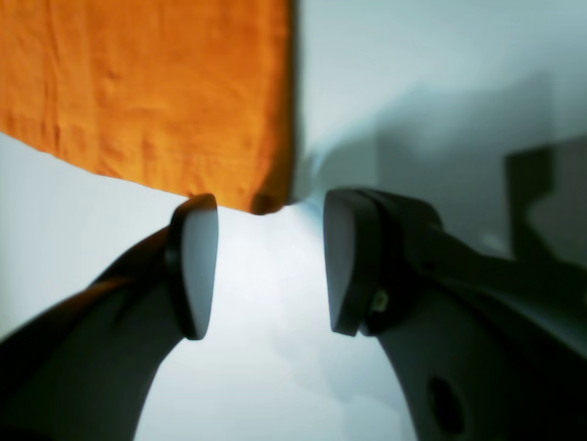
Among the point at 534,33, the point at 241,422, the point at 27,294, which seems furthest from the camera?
the point at 27,294

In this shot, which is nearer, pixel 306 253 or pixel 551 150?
pixel 551 150

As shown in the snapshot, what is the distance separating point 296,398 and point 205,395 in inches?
3.02

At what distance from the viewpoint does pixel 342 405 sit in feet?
0.49

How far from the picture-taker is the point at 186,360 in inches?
8.24

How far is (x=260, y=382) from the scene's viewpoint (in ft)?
0.58

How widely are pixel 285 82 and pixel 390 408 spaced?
135 mm

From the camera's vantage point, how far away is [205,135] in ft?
0.49

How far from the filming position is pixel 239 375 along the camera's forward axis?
0.604ft

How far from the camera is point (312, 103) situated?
12.1cm

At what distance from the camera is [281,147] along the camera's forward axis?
0.427ft

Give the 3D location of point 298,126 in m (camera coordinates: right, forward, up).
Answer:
(0.002, 0.126, 0.035)

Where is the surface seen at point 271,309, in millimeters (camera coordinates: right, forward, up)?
(-10, 157, -42)

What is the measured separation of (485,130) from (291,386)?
0.14 metres

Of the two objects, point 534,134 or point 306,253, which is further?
point 306,253

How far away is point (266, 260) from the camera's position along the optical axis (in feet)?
0.50

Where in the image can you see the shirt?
[127, 85]

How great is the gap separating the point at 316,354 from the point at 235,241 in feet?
0.21
